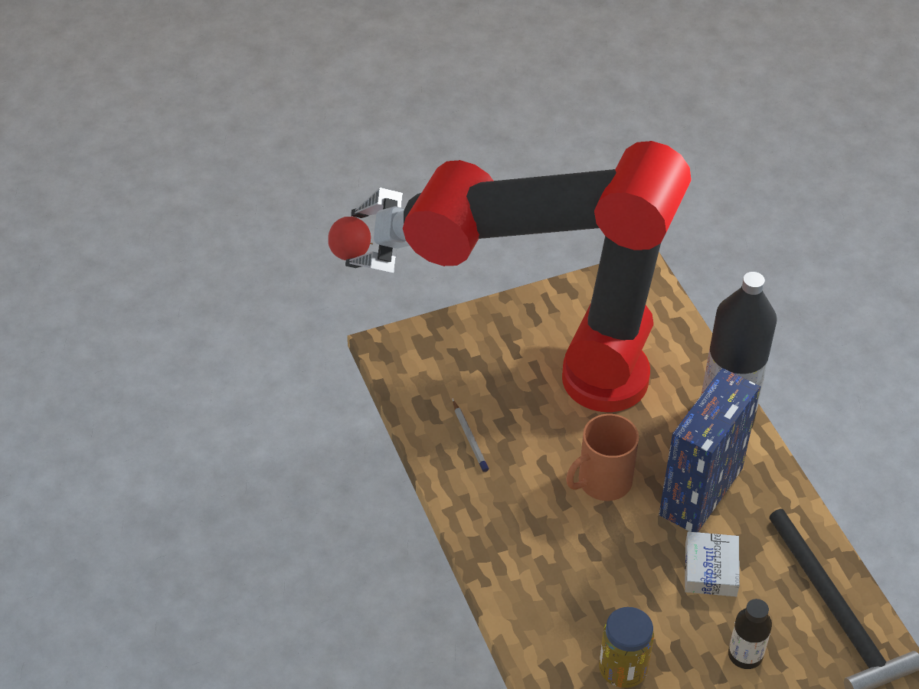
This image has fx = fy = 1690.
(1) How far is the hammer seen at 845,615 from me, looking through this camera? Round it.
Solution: 2.4 meters
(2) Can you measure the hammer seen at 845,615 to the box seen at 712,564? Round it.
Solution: 0.2 meters
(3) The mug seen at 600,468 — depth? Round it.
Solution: 2.5 meters
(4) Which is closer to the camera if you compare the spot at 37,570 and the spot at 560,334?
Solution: the spot at 560,334
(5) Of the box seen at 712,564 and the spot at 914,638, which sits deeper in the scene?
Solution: the spot at 914,638
